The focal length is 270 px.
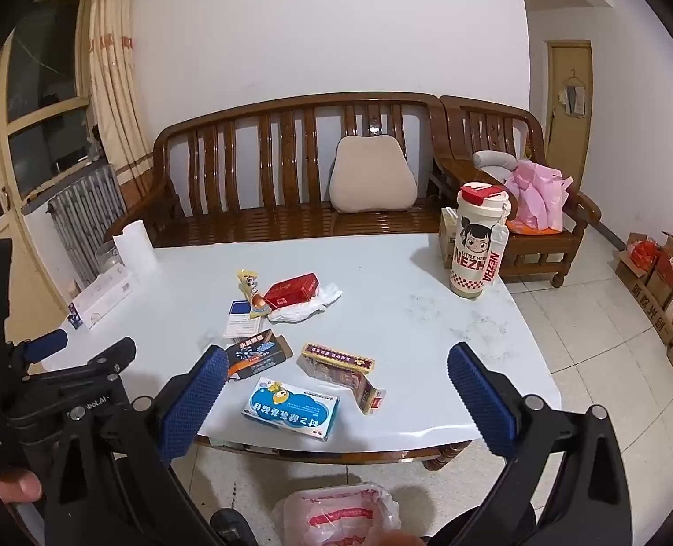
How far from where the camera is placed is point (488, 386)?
7.5 cm

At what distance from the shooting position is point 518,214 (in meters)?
0.953

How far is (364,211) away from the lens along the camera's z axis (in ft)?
4.191

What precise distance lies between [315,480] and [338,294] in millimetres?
589

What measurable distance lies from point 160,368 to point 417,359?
0.413 m

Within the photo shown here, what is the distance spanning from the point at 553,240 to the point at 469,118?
801mm

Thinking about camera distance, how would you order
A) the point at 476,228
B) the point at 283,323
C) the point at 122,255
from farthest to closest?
the point at 122,255 → the point at 283,323 → the point at 476,228

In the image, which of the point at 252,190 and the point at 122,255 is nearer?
the point at 122,255

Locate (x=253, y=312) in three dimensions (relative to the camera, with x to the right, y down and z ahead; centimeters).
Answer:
(-13.2, 6.3, 41.4)

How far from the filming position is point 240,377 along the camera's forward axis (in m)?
0.345

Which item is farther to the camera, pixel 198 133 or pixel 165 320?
pixel 198 133

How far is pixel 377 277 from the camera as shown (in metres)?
0.515

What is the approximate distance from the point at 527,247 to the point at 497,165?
0.513 metres

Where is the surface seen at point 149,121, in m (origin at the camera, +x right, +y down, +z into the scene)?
(-1.177, -0.951, 1.199)

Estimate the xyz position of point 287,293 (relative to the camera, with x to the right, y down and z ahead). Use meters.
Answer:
(-0.078, 0.032, 0.429)

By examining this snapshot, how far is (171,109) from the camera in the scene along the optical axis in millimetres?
1184

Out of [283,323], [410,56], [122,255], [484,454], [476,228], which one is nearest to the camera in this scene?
[476,228]

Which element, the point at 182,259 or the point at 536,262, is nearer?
the point at 182,259

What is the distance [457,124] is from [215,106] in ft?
4.390

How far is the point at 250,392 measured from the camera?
0.336 m

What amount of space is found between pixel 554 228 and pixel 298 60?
1.524 m

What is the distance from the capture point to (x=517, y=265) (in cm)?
110.4

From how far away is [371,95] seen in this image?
3.890ft
